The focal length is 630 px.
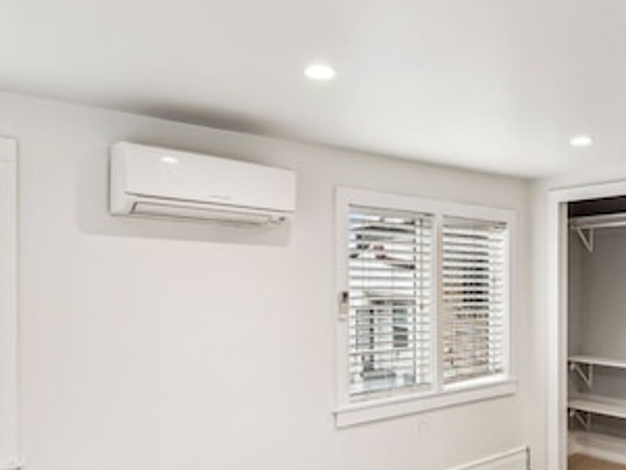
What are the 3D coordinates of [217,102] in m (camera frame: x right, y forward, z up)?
(-0.38, 2.85, 0.55)

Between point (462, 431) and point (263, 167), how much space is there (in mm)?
2275

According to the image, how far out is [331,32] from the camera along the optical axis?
2036 millimetres

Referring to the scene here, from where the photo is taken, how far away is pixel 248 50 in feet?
7.33

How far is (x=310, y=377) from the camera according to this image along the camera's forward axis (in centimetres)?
343

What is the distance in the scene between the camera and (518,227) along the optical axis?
4.49 meters

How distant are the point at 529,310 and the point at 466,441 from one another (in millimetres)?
1097

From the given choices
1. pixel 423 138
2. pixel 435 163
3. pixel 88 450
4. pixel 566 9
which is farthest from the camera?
pixel 435 163

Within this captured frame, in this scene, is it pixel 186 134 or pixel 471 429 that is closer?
pixel 186 134

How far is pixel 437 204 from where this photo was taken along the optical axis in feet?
13.2

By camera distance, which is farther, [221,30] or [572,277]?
[572,277]

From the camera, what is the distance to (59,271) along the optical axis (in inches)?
110

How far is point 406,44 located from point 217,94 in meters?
0.93

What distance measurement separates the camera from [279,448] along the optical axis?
329cm

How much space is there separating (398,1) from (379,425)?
260 centimetres

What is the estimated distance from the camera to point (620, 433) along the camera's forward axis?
185 inches

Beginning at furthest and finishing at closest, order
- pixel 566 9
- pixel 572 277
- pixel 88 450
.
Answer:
pixel 572 277 → pixel 88 450 → pixel 566 9

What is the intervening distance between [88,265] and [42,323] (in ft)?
0.99

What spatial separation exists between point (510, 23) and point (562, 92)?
0.75 metres

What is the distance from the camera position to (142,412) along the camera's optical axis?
2915mm

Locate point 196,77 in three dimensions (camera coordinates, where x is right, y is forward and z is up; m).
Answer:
(-0.41, 2.54, 0.58)

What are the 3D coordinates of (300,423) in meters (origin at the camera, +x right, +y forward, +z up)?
(-0.05, 3.38, -1.03)

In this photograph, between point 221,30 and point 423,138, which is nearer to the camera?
point 221,30
